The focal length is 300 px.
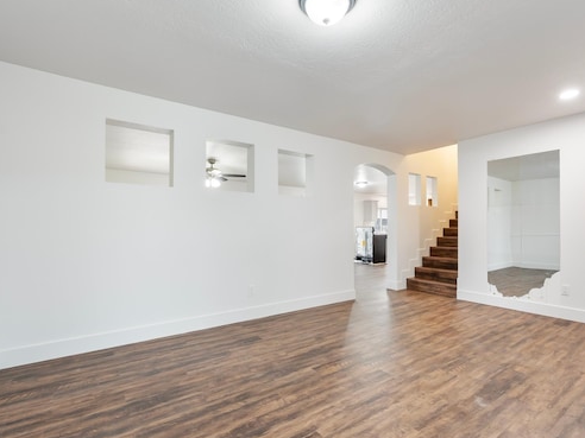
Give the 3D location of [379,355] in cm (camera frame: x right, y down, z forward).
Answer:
(81, 126, 275)

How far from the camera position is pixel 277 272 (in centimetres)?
414

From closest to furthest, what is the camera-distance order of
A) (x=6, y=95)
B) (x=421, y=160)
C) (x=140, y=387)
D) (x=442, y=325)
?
(x=140, y=387) < (x=6, y=95) < (x=442, y=325) < (x=421, y=160)

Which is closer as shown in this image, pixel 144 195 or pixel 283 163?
pixel 144 195

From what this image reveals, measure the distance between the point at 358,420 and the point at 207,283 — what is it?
2.29 metres

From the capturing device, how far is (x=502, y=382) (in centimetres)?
224

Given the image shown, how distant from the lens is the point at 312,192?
4.54 m

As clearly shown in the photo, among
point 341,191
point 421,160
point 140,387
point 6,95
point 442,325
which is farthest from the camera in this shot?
point 421,160

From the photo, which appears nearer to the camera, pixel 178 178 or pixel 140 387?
pixel 140 387

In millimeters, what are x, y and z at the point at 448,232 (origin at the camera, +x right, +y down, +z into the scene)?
(3357, 288, 6422)

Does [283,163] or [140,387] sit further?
[283,163]

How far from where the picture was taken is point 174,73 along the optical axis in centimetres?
276

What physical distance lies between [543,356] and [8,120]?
5131mm

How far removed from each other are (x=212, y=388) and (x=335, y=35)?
2.70 metres

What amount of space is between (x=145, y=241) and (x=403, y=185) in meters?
4.55

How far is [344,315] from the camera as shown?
4.05 m

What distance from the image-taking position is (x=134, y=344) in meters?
3.02

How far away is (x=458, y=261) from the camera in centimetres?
508

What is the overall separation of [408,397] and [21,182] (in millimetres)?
3548

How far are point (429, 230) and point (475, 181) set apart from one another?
1.69 m

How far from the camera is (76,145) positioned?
113 inches

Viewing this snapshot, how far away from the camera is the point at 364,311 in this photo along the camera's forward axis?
4.22 metres

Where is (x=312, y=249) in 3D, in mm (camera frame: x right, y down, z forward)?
(300, 467, 4505)
